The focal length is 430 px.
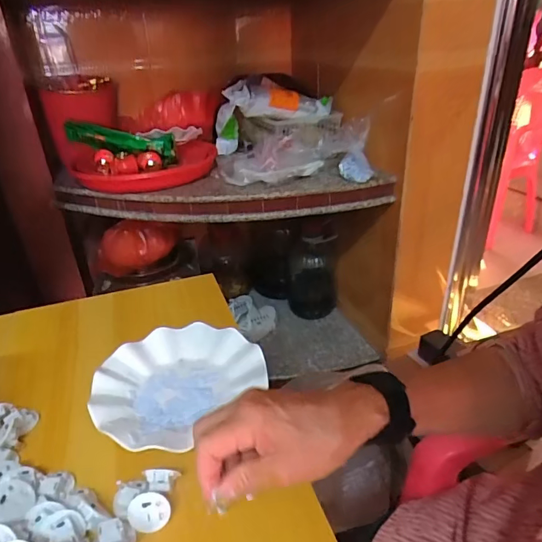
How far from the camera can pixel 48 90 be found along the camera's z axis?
112.0 cm

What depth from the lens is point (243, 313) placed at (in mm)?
1342

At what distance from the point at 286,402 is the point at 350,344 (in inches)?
37.16

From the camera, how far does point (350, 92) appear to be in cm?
104.2

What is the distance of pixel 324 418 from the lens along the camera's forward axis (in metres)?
0.303

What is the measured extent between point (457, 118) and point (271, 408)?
0.891 meters

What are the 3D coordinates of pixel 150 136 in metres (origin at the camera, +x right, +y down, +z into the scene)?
(-0.301, -0.337, 1.085)

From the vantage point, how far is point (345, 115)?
1084 millimetres

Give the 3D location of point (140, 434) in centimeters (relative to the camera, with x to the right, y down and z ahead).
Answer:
(-12.4, 15.6, 41.3)

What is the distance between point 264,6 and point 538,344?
1124mm

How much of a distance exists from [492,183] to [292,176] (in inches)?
20.60

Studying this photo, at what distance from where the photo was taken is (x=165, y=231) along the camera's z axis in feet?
4.557

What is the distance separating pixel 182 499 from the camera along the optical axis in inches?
14.74

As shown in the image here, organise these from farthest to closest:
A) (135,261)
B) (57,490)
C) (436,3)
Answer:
(135,261), (436,3), (57,490)

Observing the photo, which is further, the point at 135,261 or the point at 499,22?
the point at 135,261

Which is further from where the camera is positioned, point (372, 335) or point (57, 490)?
point (372, 335)

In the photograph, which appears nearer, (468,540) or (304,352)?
(468,540)

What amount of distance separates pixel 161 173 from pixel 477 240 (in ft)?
2.695

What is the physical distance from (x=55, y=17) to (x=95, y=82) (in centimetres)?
21.9

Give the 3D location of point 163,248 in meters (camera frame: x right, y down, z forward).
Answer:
(-0.284, -0.060, 1.149)

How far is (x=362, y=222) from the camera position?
1.245m

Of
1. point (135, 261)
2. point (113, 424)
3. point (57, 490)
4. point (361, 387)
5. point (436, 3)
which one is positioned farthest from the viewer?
point (135, 261)

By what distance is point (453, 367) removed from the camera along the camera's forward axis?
39.4cm
